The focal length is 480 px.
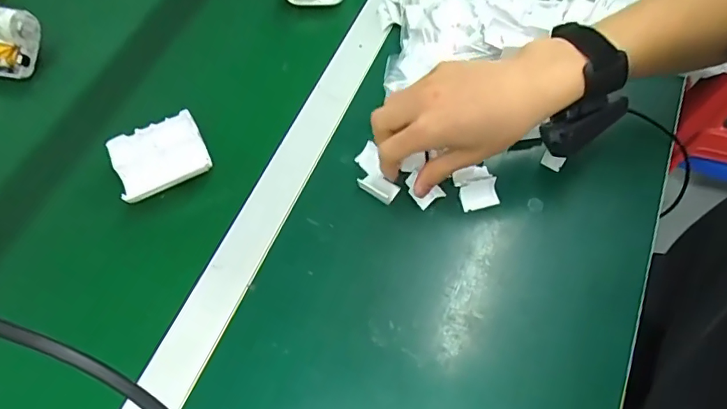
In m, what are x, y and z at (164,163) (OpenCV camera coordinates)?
(-0.179, -0.036, 0.441)

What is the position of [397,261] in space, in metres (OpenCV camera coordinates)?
(0.029, 0.048, 0.408)

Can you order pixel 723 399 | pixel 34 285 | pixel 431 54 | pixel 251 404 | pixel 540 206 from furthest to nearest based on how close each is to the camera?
1. pixel 34 285
2. pixel 431 54
3. pixel 540 206
4. pixel 251 404
5. pixel 723 399

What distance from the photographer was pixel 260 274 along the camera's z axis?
1.315ft

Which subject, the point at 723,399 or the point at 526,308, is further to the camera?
the point at 526,308

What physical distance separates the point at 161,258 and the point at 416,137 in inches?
18.47

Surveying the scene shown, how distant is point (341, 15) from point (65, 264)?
18.99 inches

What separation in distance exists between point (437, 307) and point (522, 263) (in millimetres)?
81

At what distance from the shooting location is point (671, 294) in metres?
0.359

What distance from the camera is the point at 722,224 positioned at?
296 mm

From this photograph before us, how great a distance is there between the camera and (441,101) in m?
0.366

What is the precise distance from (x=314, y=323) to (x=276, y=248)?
2.78 inches

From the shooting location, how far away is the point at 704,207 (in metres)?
1.187

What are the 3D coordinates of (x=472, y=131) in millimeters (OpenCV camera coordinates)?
(81, -54, 357)

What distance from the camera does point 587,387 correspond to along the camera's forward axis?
1.179ft

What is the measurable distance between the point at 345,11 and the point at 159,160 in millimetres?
272

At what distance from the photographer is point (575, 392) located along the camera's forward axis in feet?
1.185

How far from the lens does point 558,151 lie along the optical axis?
15.19 inches

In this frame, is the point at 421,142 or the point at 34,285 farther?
the point at 34,285

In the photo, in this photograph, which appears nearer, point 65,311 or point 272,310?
point 272,310

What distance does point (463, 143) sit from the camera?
364 millimetres

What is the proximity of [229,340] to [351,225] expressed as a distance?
0.136m

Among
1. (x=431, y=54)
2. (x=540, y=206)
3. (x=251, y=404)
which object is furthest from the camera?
(x=431, y=54)
